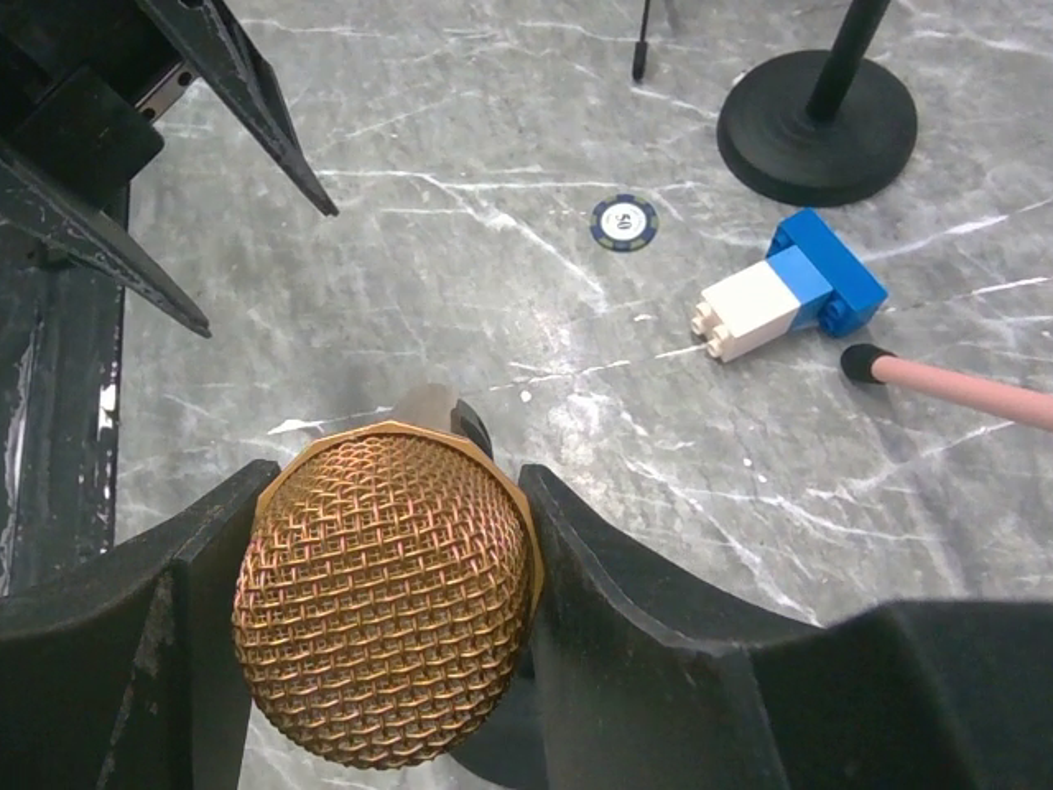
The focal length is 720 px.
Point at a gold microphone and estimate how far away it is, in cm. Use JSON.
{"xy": [390, 576], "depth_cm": 9.7}
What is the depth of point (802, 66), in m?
0.436
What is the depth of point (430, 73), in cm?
51.4
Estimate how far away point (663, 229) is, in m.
0.431
